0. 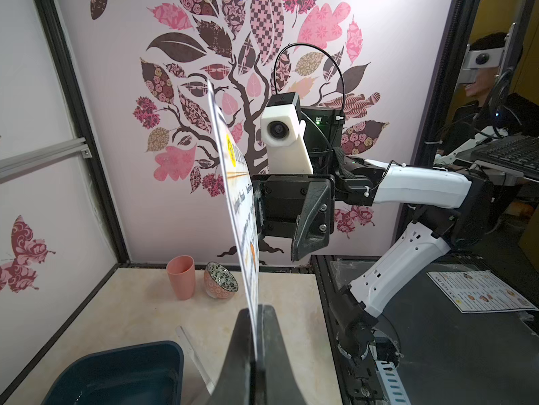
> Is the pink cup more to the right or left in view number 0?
Left
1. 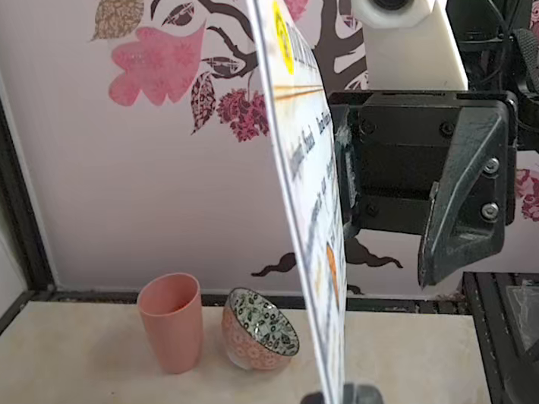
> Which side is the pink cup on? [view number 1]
Left
